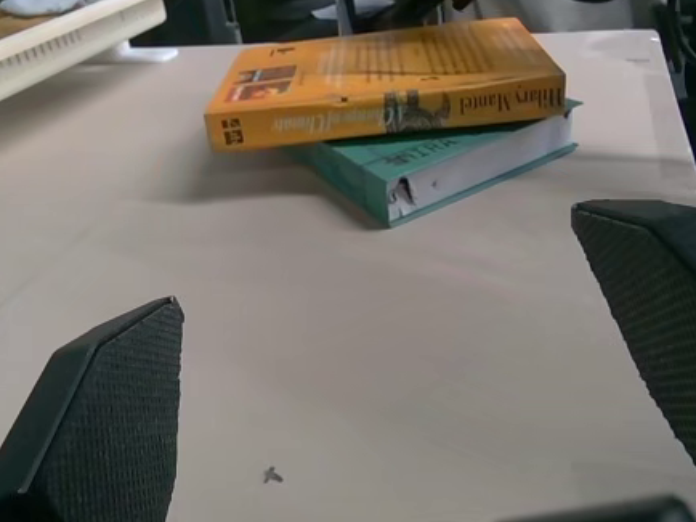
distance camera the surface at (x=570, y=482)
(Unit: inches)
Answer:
Roughly 8.8 inches.
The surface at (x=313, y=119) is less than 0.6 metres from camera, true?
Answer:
Yes
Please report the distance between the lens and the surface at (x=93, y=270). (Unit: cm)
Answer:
The surface at (x=93, y=270) sits about 35.9 centimetres away.
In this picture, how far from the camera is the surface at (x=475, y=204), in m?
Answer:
0.384 metres or so.
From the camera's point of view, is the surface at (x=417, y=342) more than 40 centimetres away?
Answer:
No
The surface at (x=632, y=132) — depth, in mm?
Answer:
About 456 millimetres from the camera.
